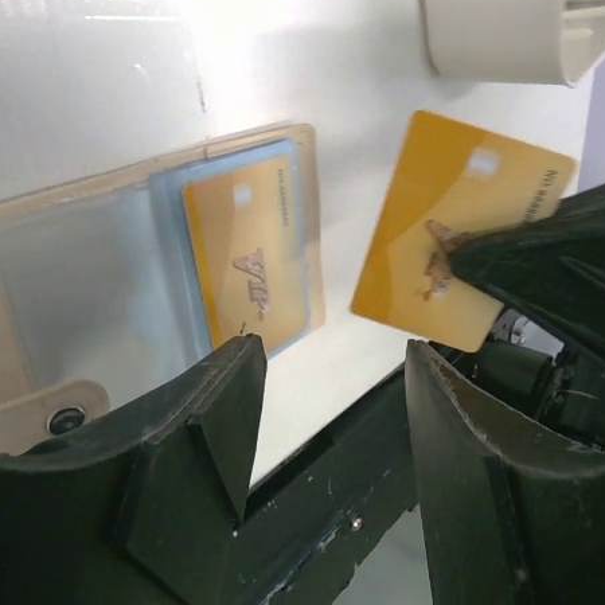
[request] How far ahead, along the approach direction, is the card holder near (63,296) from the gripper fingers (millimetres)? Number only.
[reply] 19
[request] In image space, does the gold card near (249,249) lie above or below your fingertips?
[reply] above
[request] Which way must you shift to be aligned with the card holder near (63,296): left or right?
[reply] left
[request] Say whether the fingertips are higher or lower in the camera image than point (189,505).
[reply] higher
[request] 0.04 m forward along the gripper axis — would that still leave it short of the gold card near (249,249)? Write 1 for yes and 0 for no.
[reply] 1
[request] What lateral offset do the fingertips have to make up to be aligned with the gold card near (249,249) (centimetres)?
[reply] 3.8 to the left
